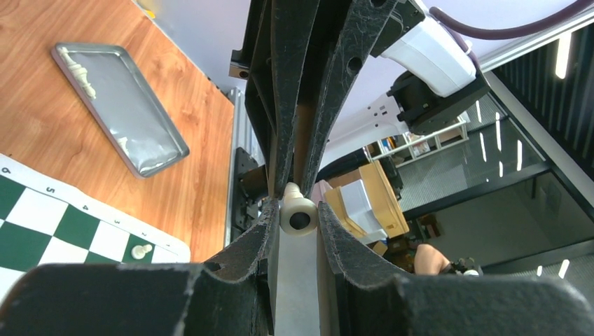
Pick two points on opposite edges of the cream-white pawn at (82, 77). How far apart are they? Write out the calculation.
Physical span ≈ 6.8 cm
Edge pixels: (61, 47), (95, 94)
Span in the image = √((95 − 61)² + (94 − 47)²) = 58 px
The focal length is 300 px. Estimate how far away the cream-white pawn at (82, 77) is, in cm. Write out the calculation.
Distance from the camera = focal length × physical span / span in the image = 300 × 6.8 / 58 = 35.2 cm
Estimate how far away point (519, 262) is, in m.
3.62
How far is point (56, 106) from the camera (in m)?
0.34
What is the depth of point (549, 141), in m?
3.81
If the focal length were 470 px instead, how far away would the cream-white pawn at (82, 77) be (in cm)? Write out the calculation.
Distance from the camera = focal length × physical span / span in the image = 470 × 6.8 / 58 = 55.1 cm
